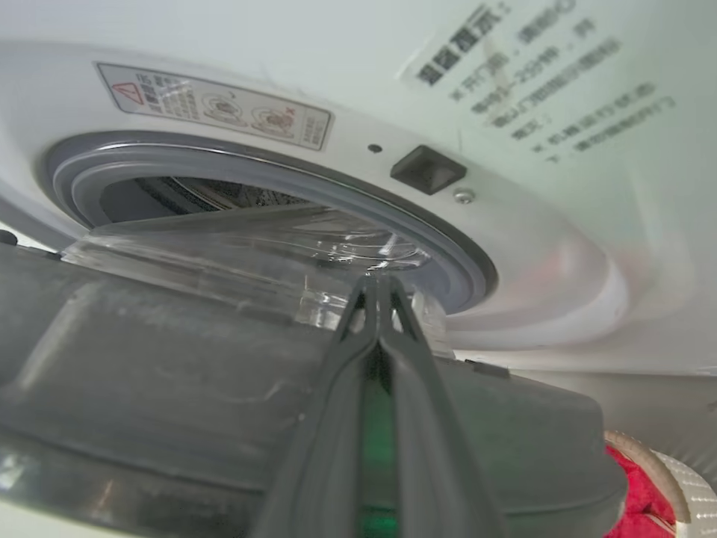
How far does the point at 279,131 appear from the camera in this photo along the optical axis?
0.14m

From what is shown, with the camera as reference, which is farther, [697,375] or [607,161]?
[697,375]

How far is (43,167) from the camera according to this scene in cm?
20.9

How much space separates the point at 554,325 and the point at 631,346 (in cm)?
7.5

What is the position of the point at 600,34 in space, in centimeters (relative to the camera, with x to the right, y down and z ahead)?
(4.5, -4.4, 6.5)

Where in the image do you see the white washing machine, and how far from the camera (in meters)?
(682, 225), 0.119 meters

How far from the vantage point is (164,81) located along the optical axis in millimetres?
121

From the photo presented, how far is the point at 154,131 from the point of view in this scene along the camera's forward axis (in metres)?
0.16

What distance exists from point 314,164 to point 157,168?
8.3 cm

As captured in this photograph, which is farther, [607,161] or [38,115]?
[38,115]

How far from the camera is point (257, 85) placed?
0.371 ft

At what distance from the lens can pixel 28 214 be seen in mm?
282

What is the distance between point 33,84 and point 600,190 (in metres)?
0.20

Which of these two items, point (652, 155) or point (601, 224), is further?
point (601, 224)

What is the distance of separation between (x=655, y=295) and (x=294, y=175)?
0.20 meters

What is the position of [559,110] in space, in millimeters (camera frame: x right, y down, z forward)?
(49, -39, 87)

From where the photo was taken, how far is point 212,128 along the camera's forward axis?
146 mm

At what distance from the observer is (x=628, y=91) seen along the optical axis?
0.07m
